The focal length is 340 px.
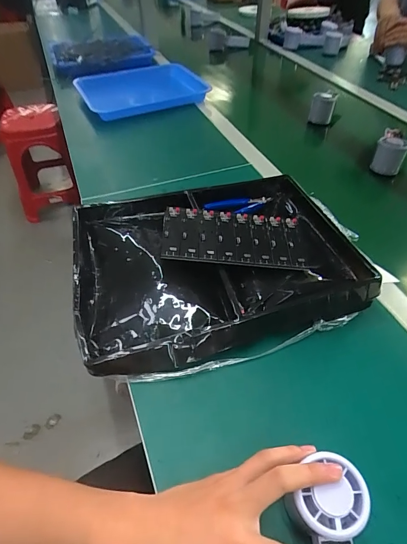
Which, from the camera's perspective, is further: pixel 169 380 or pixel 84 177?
pixel 84 177

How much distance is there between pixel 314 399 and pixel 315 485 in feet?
0.386

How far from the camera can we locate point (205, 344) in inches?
15.46

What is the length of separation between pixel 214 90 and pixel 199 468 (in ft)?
4.593

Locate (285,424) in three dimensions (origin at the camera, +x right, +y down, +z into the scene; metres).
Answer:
(0.087, 0.161, 0.363)

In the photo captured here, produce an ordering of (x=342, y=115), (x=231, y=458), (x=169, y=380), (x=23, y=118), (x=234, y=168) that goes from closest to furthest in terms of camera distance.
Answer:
(x=231, y=458), (x=169, y=380), (x=234, y=168), (x=342, y=115), (x=23, y=118)

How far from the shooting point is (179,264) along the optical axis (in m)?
0.450

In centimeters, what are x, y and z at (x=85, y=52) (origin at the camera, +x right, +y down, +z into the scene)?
(-41.6, -77.1, 120.5)

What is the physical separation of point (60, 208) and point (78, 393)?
38.96 inches

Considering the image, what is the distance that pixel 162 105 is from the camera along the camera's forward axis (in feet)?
2.953

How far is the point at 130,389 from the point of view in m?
0.385

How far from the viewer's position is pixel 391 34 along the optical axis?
1167 mm

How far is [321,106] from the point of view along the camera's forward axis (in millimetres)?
826

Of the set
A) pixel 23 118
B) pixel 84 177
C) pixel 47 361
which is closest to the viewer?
pixel 84 177

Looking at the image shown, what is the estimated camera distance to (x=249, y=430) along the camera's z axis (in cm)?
35.9

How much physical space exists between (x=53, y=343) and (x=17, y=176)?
903 mm

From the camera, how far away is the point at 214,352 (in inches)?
15.66

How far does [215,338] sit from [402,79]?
3.651 feet

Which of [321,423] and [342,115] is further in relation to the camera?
[342,115]

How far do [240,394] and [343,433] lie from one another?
0.112 meters

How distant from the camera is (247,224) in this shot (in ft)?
1.666

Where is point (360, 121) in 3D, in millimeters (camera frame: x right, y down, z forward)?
(434, -417, 951)

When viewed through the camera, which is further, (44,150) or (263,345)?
(44,150)
